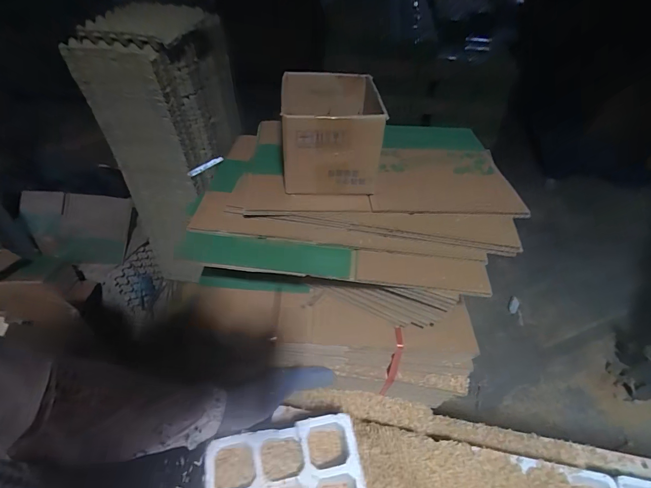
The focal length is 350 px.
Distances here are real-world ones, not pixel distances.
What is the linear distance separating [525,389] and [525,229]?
0.853 meters

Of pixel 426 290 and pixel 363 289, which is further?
pixel 363 289

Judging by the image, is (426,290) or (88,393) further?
(426,290)

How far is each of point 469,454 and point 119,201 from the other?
1.497m

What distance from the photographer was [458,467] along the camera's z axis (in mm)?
480

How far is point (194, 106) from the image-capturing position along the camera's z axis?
1268 mm

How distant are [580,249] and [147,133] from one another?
2135 mm

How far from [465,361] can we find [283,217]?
34.8 cm

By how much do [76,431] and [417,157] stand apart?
582 millimetres

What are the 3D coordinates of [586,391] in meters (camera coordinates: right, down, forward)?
(0.999, 0.566, 1.351)

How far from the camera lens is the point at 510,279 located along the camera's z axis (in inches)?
67.83

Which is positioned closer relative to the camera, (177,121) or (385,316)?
(385,316)

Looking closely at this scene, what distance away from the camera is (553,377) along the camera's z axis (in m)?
1.392

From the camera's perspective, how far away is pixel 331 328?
519 mm

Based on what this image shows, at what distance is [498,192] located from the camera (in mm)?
541

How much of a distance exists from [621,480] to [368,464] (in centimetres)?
35.6

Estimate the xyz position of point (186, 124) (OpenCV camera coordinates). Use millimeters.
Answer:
(-496, -427, 1264)

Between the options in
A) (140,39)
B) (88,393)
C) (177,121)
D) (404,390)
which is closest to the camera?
(88,393)

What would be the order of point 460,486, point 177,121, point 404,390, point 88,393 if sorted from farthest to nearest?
point 177,121, point 404,390, point 460,486, point 88,393

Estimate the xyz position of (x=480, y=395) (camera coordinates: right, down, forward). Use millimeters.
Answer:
(598, 586, 1363)

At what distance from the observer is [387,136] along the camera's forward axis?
67.1 cm

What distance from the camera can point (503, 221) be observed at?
1.663 feet

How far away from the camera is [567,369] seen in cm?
139.4
